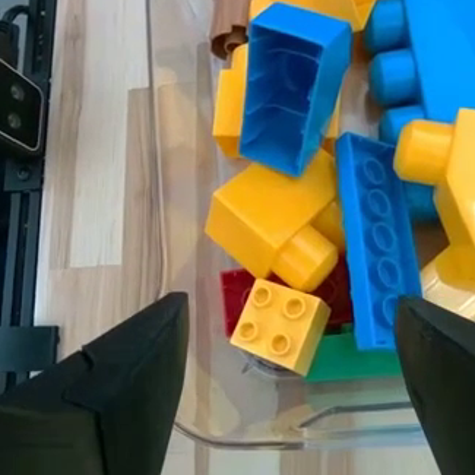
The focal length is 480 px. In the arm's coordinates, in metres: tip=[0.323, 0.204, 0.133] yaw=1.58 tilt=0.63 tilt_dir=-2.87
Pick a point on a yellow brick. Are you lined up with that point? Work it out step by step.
Yellow brick: pixel (285, 316)
Where the gripper would land if lowered straight down: (315, 331)
Gap right in the image ≈ -0.012 m
Gap up in the image ≈ 0.006 m
Image right, in the arm's axes = (cos(yaw), sin(yaw)) = (cos(1.58), sin(1.58)) = (-0.009, 1.000)
Image up, in the arm's axes = (-sin(yaw), cos(yaw)) = (-1.000, -0.009)
Move = gap right × image right + gap up × image up = -0.012 × (-0.009, 1.000) + 0.006 × (-1.000, -0.009) = (-0.006, -0.012) m
Target = tip + move = (0.323, 0.204) + (-0.006, -0.012) = (0.317, 0.192) m
Length of the move = √((-0.006)² + (-0.012)²) = 0.013 m
Lined up (within 0.02 m)? 0.013 < 0.02, so yes
